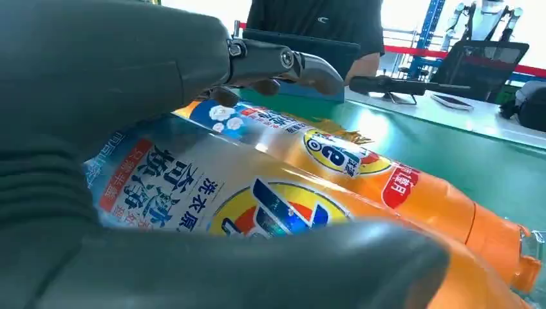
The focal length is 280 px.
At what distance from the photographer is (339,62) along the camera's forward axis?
0.638 metres

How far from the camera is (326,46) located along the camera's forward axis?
0.599 metres

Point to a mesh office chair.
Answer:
(485,61)
